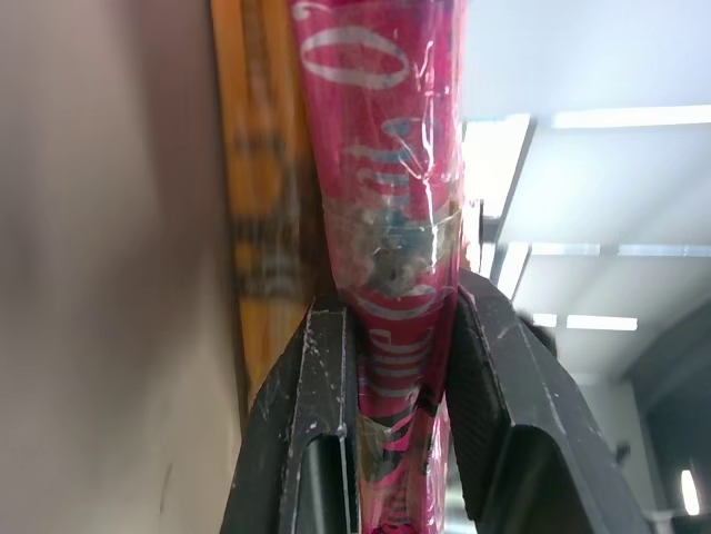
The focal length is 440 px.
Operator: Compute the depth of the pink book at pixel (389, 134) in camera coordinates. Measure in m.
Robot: About 0.064 m.
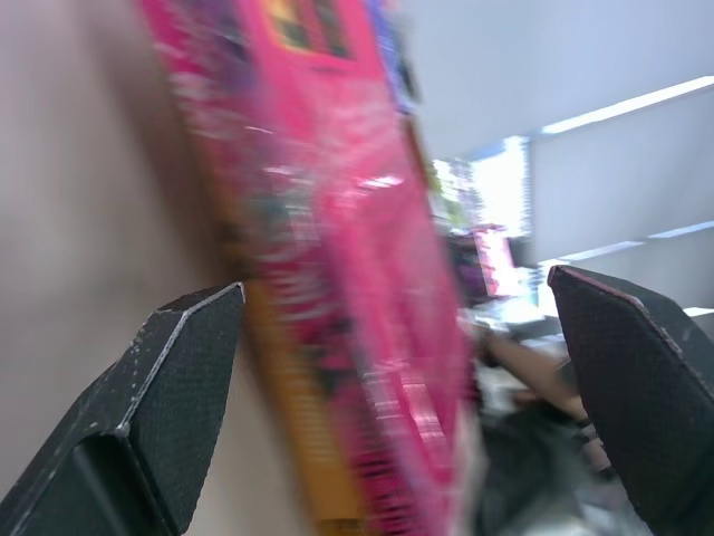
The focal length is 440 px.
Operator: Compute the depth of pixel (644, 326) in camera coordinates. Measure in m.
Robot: About 0.069 m.
